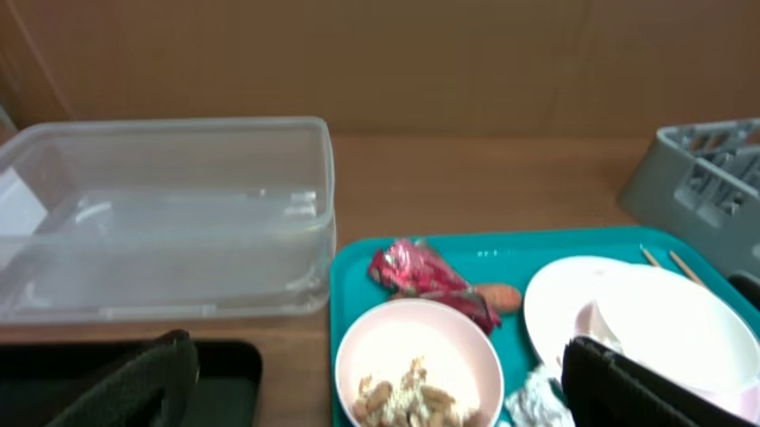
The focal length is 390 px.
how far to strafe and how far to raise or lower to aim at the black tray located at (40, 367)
26.4 centimetres to the left, 16.5 centimetres down

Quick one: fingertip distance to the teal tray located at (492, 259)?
35.5 centimetres

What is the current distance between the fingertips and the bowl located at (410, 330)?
24.0 centimetres

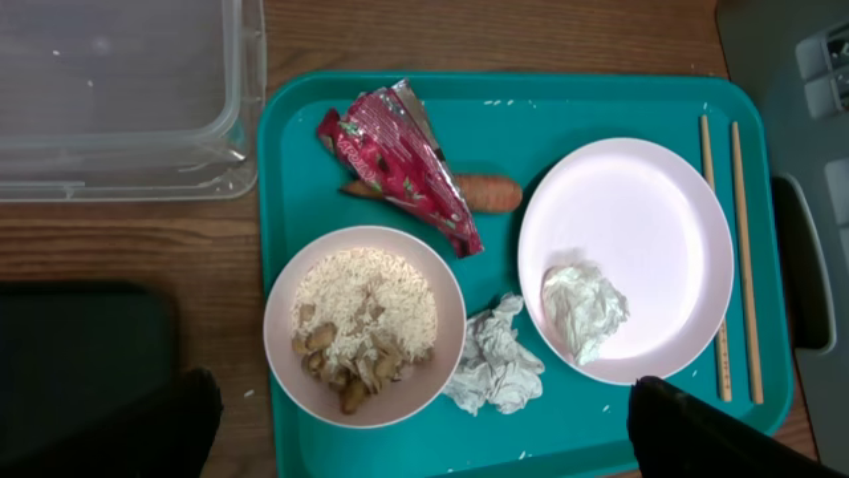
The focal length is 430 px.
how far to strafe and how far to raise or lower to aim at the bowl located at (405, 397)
1.3 centimetres to the left, 13.6 centimetres down

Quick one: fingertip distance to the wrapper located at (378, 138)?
21.4 centimetres

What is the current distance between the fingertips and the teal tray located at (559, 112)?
30.1 centimetres

